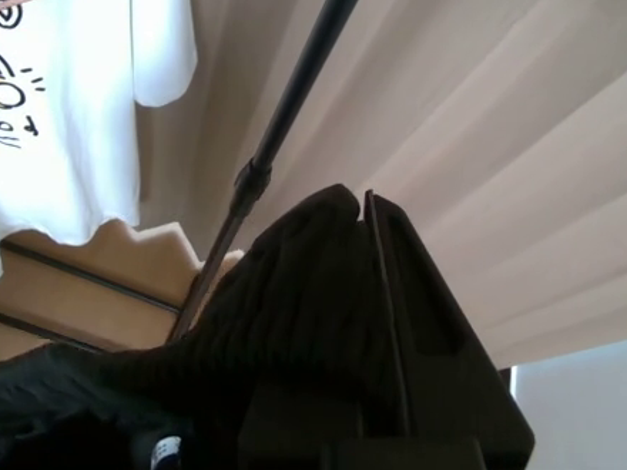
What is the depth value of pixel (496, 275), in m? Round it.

Approximately 1.03 meters

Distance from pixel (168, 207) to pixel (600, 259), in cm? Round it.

Approximately 100 centimeters

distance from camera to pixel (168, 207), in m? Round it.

Approximately 1.23 meters

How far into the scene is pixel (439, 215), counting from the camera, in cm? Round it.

Approximately 90 centimeters

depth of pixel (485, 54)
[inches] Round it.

Approximately 23 inches

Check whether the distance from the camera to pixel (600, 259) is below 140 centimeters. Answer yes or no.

Yes

